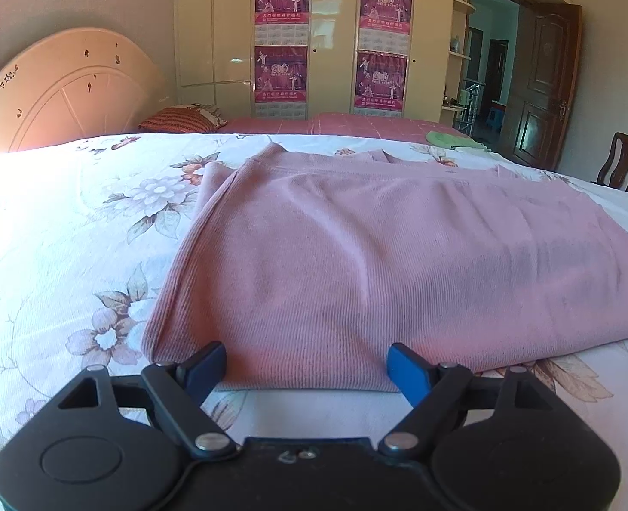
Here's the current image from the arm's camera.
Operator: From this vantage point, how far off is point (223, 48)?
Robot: 193.3 cm
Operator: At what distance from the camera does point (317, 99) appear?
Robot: 222.6 cm
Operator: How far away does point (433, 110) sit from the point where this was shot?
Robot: 230.5 cm
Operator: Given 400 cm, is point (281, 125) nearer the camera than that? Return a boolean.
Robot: true
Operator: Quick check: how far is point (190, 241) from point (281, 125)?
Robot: 172.4 cm
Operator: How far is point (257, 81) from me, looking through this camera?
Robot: 211.9 cm
